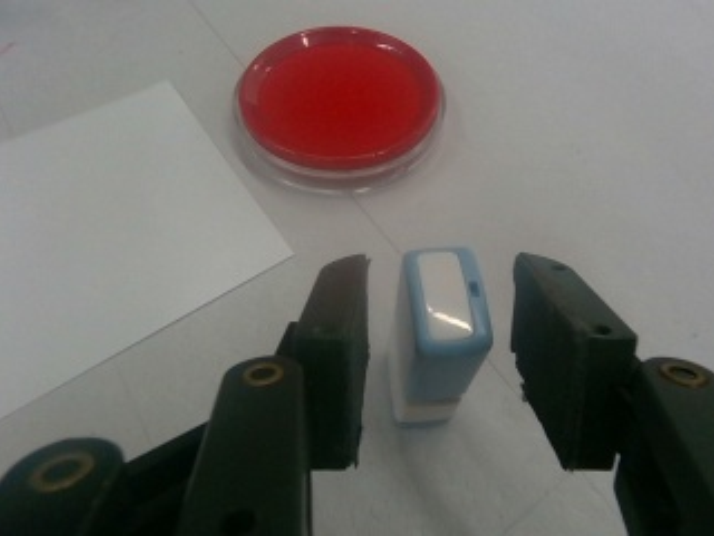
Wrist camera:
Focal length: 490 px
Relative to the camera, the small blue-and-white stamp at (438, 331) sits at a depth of 9 cm.
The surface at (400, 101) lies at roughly 18 cm from the camera.
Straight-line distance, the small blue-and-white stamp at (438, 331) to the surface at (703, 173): 16 cm.
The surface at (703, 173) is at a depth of 18 cm.
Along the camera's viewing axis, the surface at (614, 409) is 7 cm out.
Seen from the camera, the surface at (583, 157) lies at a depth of 18 cm.
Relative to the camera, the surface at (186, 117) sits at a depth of 20 cm.
